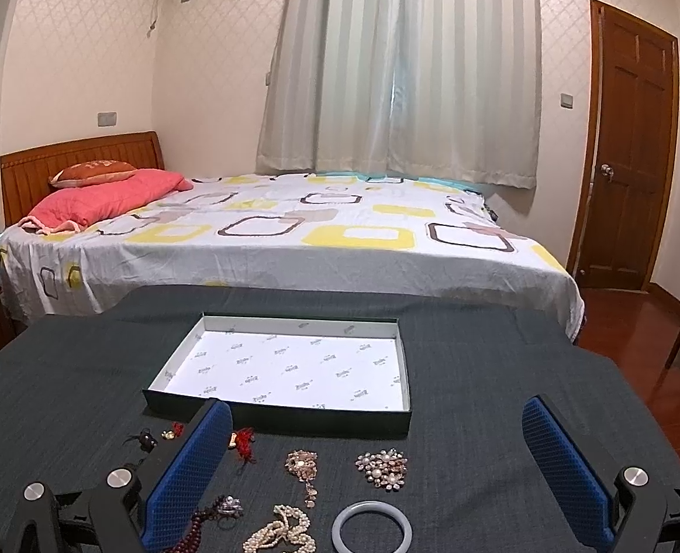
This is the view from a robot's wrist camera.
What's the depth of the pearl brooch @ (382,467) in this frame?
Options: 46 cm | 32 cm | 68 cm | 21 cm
32 cm
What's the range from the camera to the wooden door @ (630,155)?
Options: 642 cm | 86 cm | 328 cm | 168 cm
168 cm
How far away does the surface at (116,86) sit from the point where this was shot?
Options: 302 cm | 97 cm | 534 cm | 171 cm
171 cm
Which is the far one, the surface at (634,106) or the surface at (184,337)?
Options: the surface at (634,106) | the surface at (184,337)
the surface at (634,106)
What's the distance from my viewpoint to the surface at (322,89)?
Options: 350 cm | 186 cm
186 cm
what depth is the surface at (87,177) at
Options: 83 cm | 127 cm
127 cm
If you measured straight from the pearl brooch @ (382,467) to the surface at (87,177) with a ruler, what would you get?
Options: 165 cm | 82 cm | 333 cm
165 cm
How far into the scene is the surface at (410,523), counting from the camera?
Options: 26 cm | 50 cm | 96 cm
26 cm
